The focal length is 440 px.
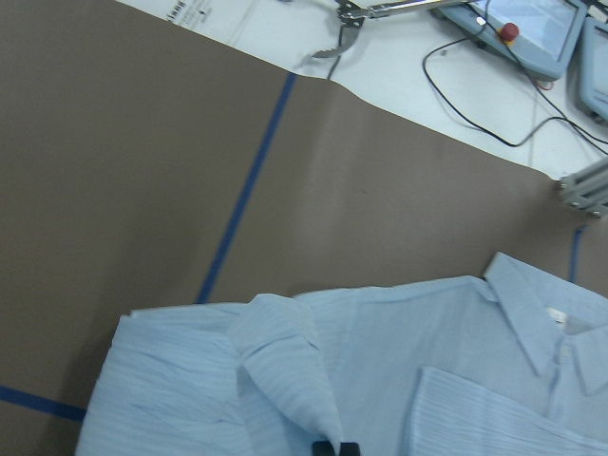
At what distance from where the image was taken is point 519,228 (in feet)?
1.715

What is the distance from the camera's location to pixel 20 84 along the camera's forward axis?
416 mm

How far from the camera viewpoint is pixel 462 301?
0.469m

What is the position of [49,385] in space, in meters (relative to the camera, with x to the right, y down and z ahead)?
(-0.198, 0.120, 0.342)

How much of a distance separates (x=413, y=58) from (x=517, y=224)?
33.5 cm

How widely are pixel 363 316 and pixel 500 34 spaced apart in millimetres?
577

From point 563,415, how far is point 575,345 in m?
0.078

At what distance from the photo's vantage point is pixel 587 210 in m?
0.552

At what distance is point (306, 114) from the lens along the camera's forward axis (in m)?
0.494

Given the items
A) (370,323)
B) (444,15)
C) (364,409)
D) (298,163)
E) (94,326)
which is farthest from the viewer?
(444,15)

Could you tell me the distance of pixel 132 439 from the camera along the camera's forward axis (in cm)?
30.2

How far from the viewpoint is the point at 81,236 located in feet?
1.263

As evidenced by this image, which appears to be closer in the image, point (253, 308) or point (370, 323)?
point (253, 308)

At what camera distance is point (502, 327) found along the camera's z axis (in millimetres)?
473

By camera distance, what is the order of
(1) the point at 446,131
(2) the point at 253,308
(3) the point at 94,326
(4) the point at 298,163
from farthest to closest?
(1) the point at 446,131 → (4) the point at 298,163 → (3) the point at 94,326 → (2) the point at 253,308

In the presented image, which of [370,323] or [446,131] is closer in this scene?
[370,323]

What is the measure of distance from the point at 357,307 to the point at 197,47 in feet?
1.073

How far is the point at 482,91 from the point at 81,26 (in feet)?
1.933

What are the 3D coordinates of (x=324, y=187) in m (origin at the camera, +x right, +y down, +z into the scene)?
(0.021, -0.046, 0.470)

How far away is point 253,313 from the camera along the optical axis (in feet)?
0.890

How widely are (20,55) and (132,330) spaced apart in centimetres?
29.9

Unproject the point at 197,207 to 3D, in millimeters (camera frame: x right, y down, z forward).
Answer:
(-102, -22, 423)

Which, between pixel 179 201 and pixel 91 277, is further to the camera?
pixel 179 201
